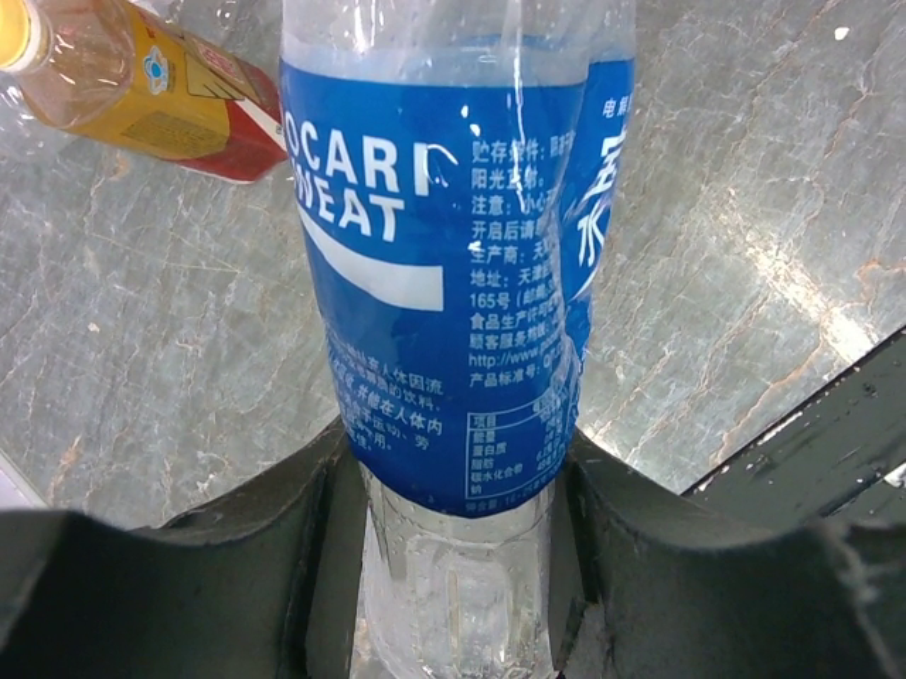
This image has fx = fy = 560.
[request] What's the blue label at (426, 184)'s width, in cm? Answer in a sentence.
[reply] The estimated width of the blue label at (426, 184) is 4.1 centimetres.
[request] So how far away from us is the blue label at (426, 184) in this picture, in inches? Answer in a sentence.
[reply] The depth of the blue label at (426, 184) is 2.8 inches.
